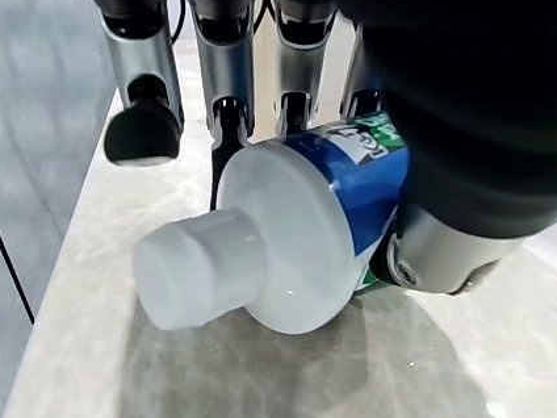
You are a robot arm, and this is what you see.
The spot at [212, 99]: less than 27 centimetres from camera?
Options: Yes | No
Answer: Yes
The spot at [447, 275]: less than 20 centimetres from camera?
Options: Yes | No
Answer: Yes
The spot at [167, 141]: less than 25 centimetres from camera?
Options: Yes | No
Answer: Yes
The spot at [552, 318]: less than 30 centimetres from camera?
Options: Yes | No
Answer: Yes
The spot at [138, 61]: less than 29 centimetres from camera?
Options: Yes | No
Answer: Yes
